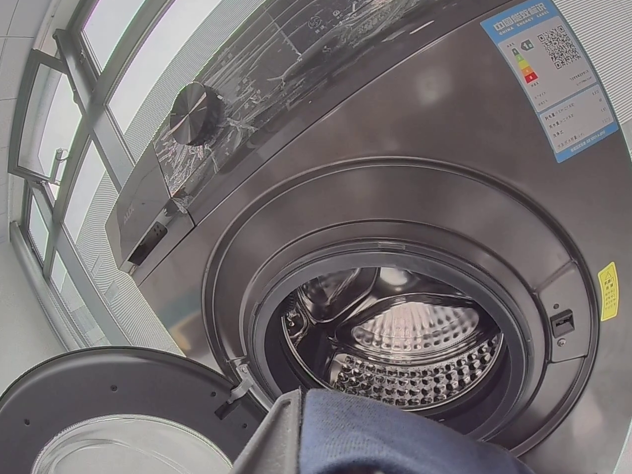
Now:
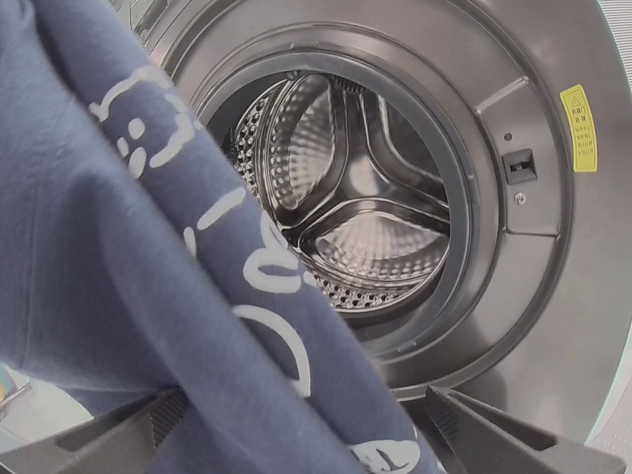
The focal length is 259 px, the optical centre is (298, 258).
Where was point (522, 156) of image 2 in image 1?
[564, 316]
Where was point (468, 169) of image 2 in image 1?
[527, 334]
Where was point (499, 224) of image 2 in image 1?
[545, 359]
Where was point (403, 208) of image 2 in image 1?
[434, 296]
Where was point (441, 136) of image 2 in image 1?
[506, 314]
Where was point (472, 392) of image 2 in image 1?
[529, 457]
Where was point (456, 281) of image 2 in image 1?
[514, 398]
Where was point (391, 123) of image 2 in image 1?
hidden
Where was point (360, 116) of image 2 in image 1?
hidden
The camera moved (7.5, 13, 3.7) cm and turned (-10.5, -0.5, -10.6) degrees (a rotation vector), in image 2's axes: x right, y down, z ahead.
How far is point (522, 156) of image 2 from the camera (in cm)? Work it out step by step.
In image 1: (564, 316)
Lens distortion: too large to triangulate
Depth by eye ≈ 13.2 cm
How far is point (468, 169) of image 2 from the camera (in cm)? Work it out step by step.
In image 1: (527, 334)
Lens distortion: too large to triangulate
Depth by eye ≈ 15.4 cm
